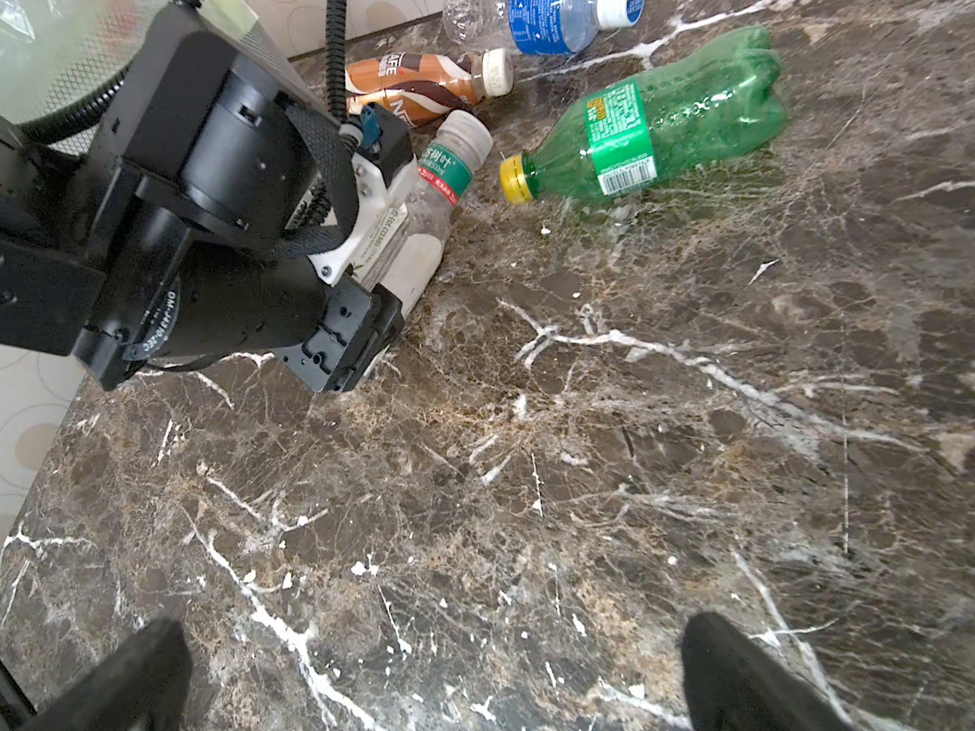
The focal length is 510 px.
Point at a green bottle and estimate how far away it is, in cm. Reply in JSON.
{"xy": [669, 113], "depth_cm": 28.4}
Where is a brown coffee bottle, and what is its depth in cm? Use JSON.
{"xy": [418, 75], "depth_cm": 43.5}
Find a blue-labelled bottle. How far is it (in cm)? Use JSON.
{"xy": [551, 2], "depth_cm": 36.7}
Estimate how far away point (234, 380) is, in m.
0.481
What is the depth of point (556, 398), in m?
0.314
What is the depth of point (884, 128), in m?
0.276
